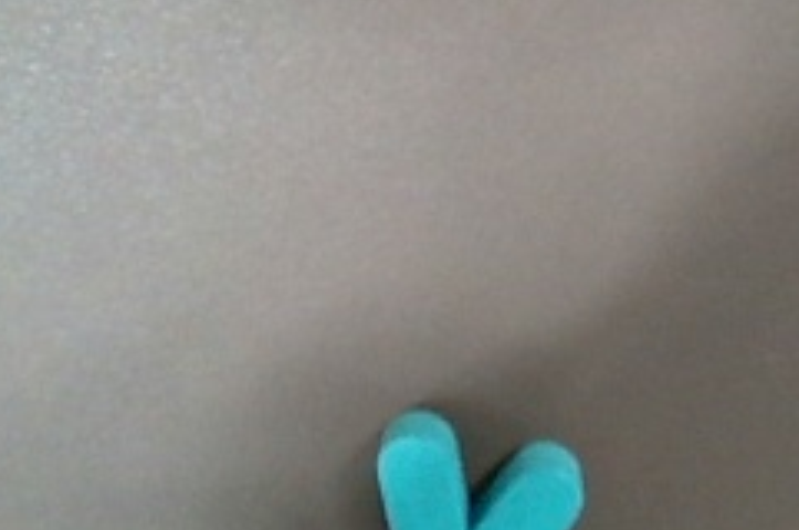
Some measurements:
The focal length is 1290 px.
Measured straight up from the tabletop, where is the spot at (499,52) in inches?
Around 0.0 inches
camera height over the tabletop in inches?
Around 5.8 inches
